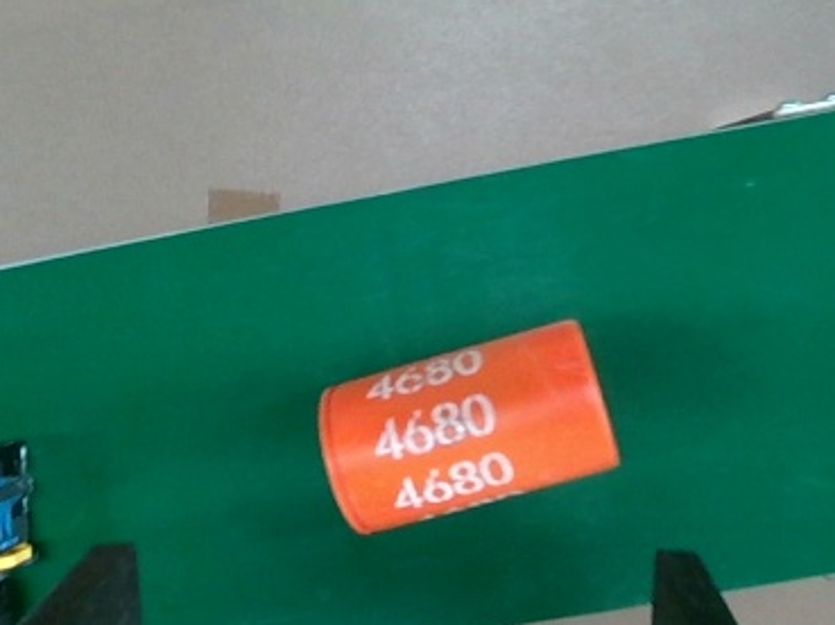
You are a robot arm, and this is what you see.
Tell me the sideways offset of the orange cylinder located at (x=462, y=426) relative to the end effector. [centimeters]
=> 1.1 to the right
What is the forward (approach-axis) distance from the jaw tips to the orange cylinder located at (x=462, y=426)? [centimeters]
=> 4.1
